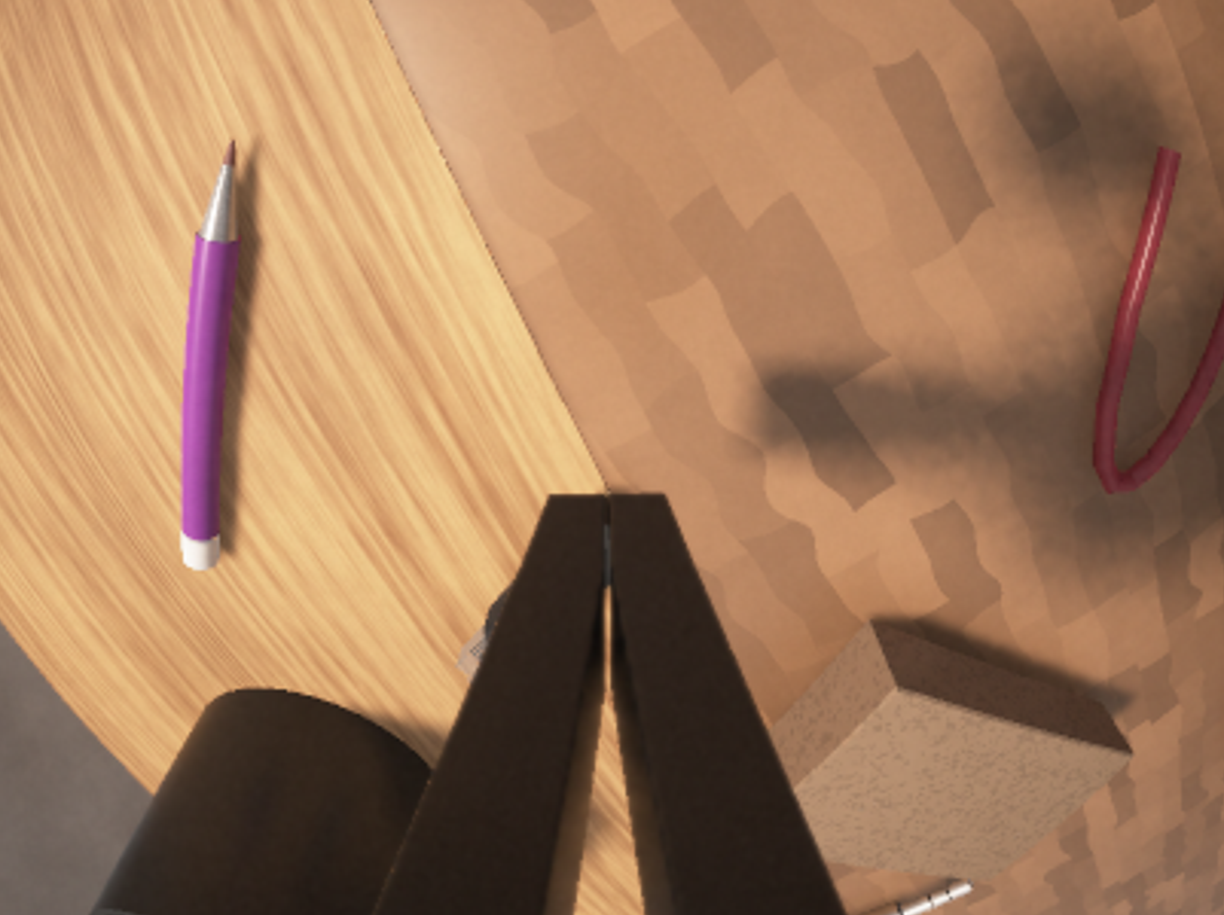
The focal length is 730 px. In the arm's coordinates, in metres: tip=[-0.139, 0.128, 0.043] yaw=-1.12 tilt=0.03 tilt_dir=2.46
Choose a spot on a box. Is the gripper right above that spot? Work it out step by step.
Box: pixel (938, 757)
Where the gripper would land: (613, 396)
Gap right in the picture ≈ 0.081 m
Gap up in the picture ≈ -0.087 m
Picture right, in the arm's axes = (cos(yaw), sin(yaw)) = (cos(-1.12), sin(-1.12)) = (0.436, -0.900)
Picture up, in the arm's axes = (-sin(yaw), cos(yaw)) = (0.900, 0.436)
Move = gap right × picture right + gap up × picture up = 0.081 × (0.436, -0.900) + (-0.087) × (0.900, 0.436) = (-0.043, -0.111) m
Target = tip + move = (-0.139, 0.128) + (-0.043, -0.111) = (-0.182, 0.017) m
Length of the move = √((-0.043)² + (-0.111)²) = 0.119 m
Lined up (within 0.02 m)? 0.119 ≥ 0.02, so no
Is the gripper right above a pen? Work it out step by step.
Pen: pixel (209, 370)
Where the gripper would land: (613, 396)
Gap right in the picture ≈ -0.084 m
Gap up in the picture ≈ 0.008 m
Picture right, in the arm's axes = (cos(yaw), sin(yaw)) = (cos(-1.12), sin(-1.12)) = (0.436, -0.900)
Picture up, in the arm's axes = (-sin(yaw), cos(yaw)) = (0.900, 0.436)
Move = gap right × picture right + gap up × picture up = -0.084 × (0.436, -0.900) + 0.008 × (0.900, 0.436) = (-0.029, 0.079) m
Target = tip + move = (-0.139, 0.128) + (-0.029, 0.079) = (-0.168, 0.207) m
Length of the move = √((-0.029)² + 0.079²) = 0.084 m
Lined up (within 0.02 m)? 0.084 ≥ 0.02, so no
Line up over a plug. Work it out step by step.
Plug: pixel (895, 910)
Where the gripper would land: (613, 396)
Gap right in the picture ≈ 0.110 m
Gap up in the picture ≈ -0.216 m
Picture right, in the arm's axes = (cos(yaw), sin(yaw)) = (cos(-1.12), sin(-1.12)) = (0.436, -0.900)
Picture up, in the arm's axes = (-sin(yaw), cos(yaw)) = (0.900, 0.436)
Move = gap right × picture right + gap up × picture up = 0.110 × (0.436, -0.900) + (-0.216) × (0.900, 0.436) = (-0.146, -0.193) m
Target = tip + move = (-0.139, 0.128) + (-0.146, -0.193) = (-0.285, -0.065) m
Length of the move = √((-0.146)² + (-0.193)²) = 0.242 m
Lined up before the move (within 0.02 m)? 0.242 ≥ 0.02, so no
